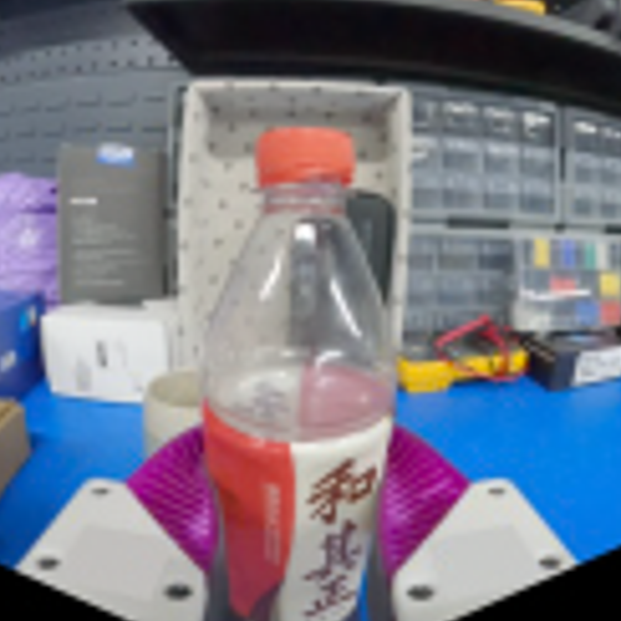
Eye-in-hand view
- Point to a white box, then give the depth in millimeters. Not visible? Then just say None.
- 104,348, 430mm
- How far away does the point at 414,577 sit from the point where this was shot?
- ~70mm
